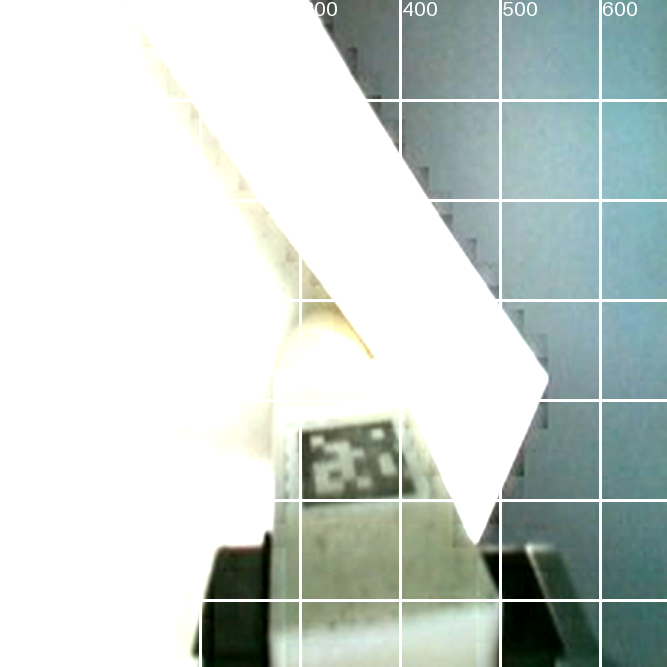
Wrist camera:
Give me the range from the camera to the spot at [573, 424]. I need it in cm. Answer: 17.4
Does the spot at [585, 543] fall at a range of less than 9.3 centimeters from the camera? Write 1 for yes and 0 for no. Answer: 0
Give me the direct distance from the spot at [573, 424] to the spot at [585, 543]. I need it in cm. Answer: 2.9
